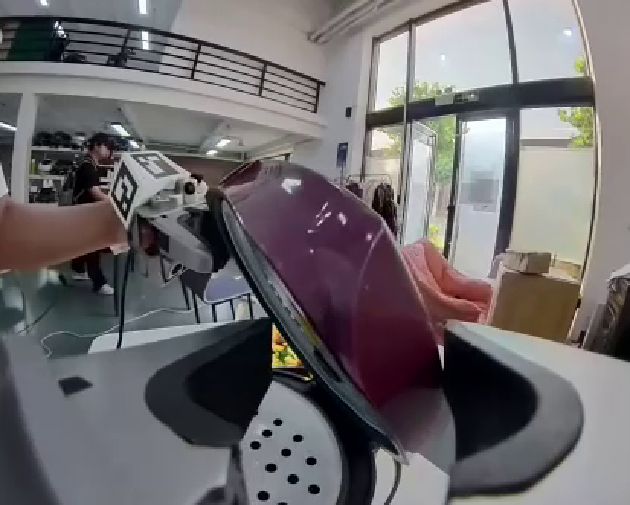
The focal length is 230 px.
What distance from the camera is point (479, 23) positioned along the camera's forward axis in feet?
5.762

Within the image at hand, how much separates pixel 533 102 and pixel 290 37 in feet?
15.517

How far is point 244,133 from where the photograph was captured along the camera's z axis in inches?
208.24

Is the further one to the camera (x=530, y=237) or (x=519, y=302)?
(x=530, y=237)

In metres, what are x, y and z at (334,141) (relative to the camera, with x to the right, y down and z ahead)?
(0.349, -2.178, 4.192)

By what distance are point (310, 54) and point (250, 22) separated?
1447mm

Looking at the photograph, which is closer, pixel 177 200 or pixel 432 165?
pixel 177 200

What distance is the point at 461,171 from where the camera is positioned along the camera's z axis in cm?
252.2

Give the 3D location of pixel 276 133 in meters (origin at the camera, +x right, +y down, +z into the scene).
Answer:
(-0.933, -2.654, 4.832)

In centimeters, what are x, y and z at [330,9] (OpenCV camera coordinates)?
(11.8, -555.0, 362.4)

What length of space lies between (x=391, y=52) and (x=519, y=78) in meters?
2.511

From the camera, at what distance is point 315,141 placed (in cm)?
474.2

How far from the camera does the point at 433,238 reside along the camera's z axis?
10.491ft

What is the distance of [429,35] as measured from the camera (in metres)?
2.462

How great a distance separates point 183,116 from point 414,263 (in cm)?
529.2

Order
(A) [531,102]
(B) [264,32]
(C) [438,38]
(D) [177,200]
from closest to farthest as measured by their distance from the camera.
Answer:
(D) [177,200] < (A) [531,102] < (C) [438,38] < (B) [264,32]

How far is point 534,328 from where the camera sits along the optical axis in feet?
3.681

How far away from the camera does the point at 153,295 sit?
2.466m

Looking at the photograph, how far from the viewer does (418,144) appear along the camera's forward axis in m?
3.132

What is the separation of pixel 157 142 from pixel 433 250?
27.770ft

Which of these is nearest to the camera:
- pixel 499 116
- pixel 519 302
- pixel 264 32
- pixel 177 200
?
pixel 177 200

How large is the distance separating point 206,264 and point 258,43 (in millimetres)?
5300

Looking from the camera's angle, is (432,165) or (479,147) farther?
(432,165)
